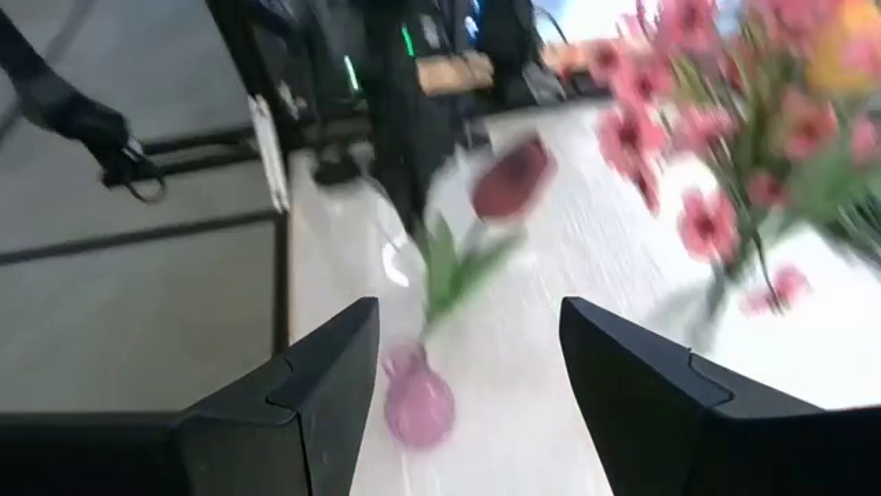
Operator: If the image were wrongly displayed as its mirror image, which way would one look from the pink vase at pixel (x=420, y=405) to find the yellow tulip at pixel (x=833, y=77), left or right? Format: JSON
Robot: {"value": "left"}
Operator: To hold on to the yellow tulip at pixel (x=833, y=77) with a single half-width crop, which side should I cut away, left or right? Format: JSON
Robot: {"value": "left"}
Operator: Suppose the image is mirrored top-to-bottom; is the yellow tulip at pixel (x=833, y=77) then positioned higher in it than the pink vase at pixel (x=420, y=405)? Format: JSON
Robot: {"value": "no"}
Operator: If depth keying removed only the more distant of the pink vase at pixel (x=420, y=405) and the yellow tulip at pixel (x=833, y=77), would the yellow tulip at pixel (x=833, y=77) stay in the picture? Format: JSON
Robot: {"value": "yes"}
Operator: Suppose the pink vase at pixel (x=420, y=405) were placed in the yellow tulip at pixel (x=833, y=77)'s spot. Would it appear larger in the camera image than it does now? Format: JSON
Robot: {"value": "yes"}
